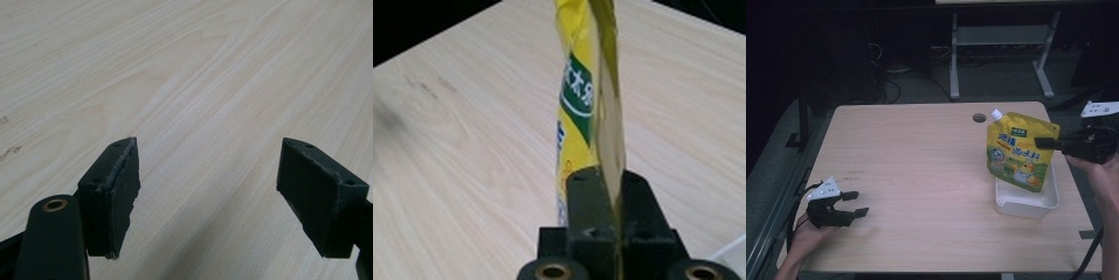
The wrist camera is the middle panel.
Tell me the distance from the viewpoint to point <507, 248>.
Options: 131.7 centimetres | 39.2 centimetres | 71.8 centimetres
39.2 centimetres
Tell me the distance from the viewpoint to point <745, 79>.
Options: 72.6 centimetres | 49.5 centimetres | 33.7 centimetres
49.5 centimetres
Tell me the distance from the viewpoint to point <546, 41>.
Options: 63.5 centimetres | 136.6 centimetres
63.5 centimetres
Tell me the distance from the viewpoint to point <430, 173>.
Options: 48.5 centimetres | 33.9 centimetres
48.5 centimetres
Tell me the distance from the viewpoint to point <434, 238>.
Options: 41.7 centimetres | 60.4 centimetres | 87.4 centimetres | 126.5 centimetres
41.7 centimetres
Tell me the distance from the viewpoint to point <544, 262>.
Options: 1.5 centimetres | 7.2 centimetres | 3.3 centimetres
7.2 centimetres
